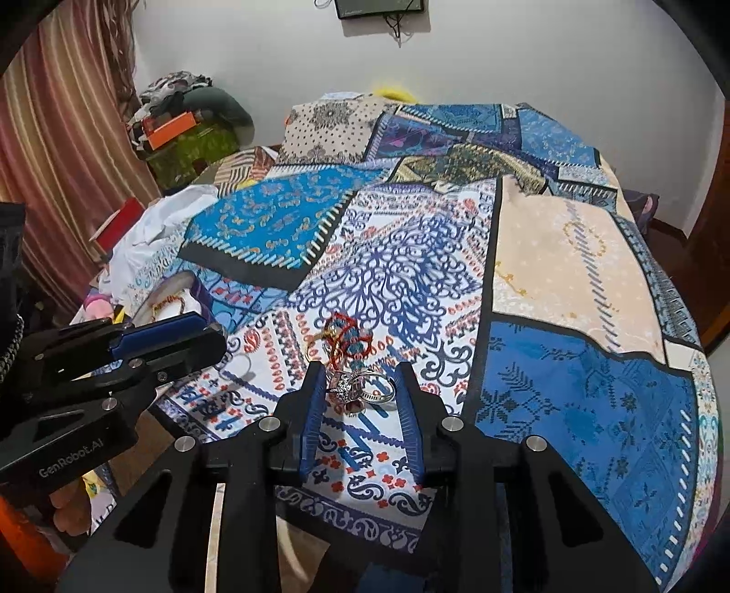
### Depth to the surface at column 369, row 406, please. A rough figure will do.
~13 centimeters

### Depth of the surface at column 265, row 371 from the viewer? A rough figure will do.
~15 centimeters

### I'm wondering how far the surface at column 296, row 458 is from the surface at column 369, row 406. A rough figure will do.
~7 centimeters

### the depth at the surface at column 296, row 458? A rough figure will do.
~7 centimeters

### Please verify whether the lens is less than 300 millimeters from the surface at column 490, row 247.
yes

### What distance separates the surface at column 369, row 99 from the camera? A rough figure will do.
~60 centimeters

